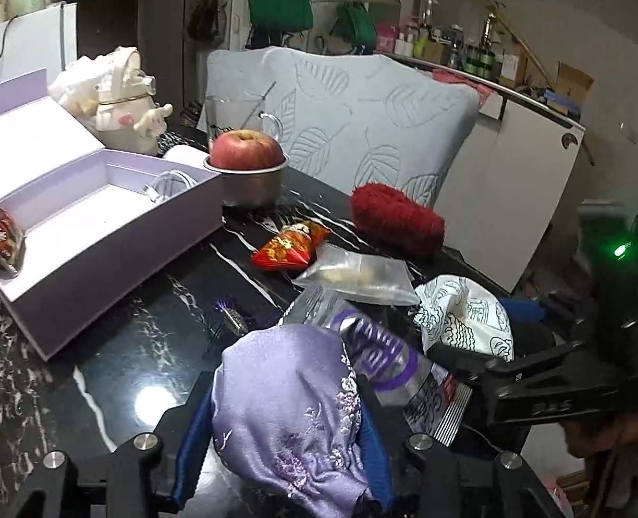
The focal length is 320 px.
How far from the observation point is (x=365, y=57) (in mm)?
541

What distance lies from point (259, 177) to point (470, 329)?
9.34 inches

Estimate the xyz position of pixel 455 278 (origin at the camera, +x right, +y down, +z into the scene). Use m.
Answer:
(0.101, 0.012, 0.221)

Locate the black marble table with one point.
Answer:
(114, 361)

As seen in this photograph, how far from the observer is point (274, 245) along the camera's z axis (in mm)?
257

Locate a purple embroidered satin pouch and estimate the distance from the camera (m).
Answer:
(292,407), 0.086 m

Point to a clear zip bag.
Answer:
(359, 272)

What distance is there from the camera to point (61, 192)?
0.302m

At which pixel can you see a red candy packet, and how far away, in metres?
(289, 249), 0.253 metres

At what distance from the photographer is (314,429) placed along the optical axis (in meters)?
0.084

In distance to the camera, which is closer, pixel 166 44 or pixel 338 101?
pixel 338 101

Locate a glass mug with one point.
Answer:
(240, 111)

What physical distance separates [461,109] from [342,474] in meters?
0.470

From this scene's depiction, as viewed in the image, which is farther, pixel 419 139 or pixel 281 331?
pixel 419 139

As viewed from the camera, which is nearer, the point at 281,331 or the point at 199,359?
the point at 281,331

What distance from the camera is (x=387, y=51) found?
1487 millimetres

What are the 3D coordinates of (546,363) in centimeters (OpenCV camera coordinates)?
(12.3, 5.0, 13.2)

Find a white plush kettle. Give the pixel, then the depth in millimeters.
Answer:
(124, 100), 353 millimeters

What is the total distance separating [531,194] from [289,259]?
147.7 cm

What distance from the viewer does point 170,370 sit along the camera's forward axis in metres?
0.177

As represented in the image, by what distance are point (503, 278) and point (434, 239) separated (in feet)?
4.831

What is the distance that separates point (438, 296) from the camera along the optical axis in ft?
0.670

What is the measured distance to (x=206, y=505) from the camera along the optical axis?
11.6 cm
